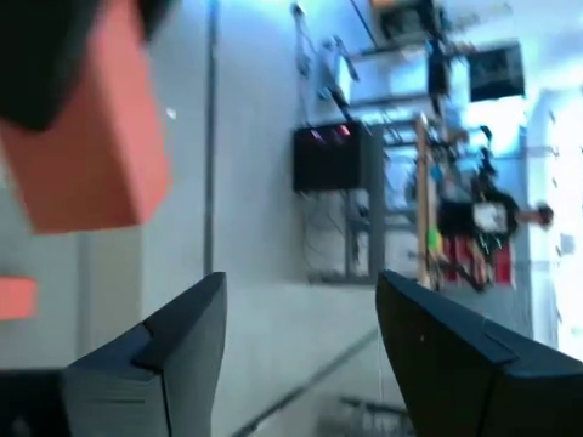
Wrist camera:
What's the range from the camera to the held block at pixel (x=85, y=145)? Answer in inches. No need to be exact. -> 4
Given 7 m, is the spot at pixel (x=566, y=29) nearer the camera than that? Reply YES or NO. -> YES.
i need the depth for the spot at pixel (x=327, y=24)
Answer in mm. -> 3610
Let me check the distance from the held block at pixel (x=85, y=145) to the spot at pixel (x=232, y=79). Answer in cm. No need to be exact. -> 234
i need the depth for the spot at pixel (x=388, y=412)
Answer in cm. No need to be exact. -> 369
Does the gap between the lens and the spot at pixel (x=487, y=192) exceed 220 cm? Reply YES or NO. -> YES.
